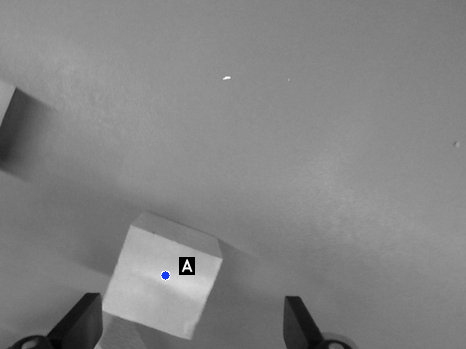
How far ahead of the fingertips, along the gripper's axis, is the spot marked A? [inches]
Roughly 1.3in.
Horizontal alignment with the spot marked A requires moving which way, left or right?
Left.
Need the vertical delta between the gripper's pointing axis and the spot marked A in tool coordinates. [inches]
Up 0.3in.
